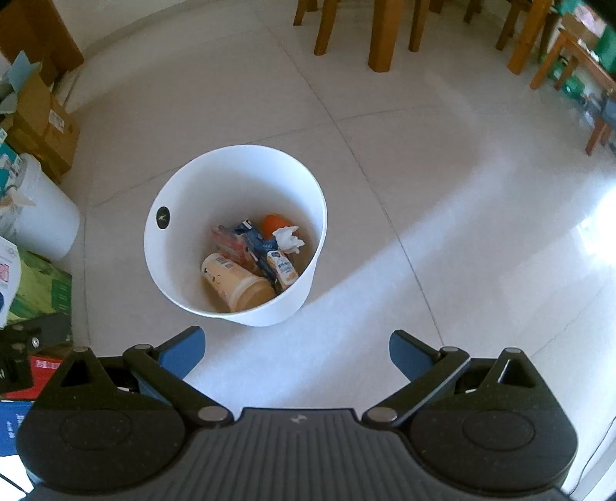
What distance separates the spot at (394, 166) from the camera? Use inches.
about 27.0 in
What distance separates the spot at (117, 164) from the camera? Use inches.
about 29.2 in
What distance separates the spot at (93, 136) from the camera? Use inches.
about 31.9 in
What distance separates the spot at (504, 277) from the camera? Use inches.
about 23.1 in
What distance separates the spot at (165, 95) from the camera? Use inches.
about 32.7 in
